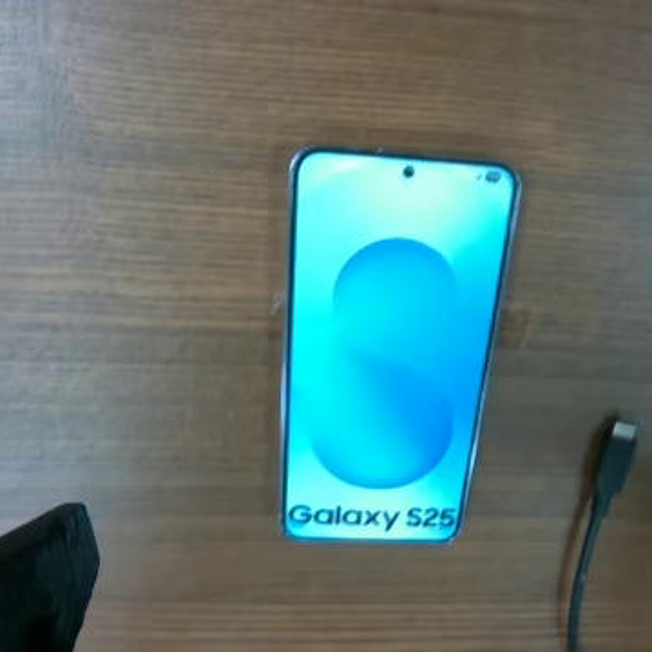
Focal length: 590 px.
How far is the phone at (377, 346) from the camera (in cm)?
20.0
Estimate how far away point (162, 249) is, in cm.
18.6
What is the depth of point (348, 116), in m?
0.178
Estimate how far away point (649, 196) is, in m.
0.197
